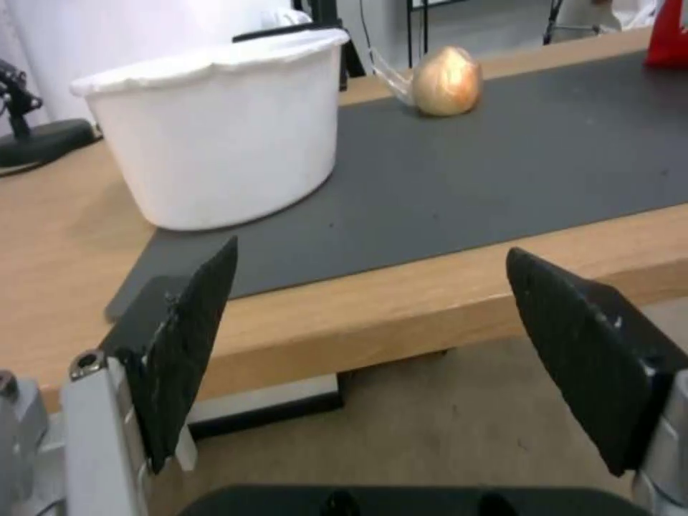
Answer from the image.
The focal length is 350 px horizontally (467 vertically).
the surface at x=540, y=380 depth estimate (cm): 111.0
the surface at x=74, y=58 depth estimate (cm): 73.2
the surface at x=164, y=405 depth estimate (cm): 8.4
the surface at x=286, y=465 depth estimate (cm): 100.9
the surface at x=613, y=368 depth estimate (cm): 7.8
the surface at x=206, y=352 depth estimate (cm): 10.5
